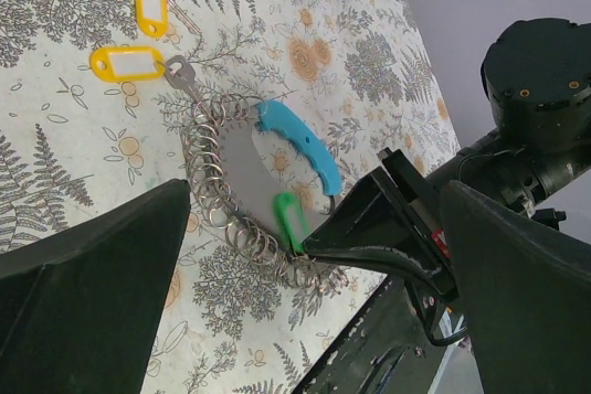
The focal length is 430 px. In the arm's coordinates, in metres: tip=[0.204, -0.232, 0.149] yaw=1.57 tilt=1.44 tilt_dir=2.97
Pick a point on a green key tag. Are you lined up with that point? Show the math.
Green key tag: at (294, 227)
Spot straight below the gripper: (105, 244)
Offset right in the picture ≈ 0.142 m
Offset up in the picture ≈ 0.038 m
Picture right, in the arm's axes = (cos(yaw), sin(yaw)) = (cos(1.57), sin(1.57)) = (0.001, 1.000)
Picture up, in the arm's axes = (-sin(yaw), cos(yaw)) = (-1.000, 0.001)
Move = offset right * picture right + offset up * picture up = 0.142 * (0.001, 1.000) + 0.038 * (-1.000, 0.001) = (-0.038, 0.142) m
Goal = tip + move = (0.204, -0.232) + (-0.038, 0.142) = (0.166, -0.090) m
Distance to move = sqrt((-0.038)^2 + 0.142^2) = 0.147 m
Lined up (within 0.02 m)? 0.147 >= 0.02, so no
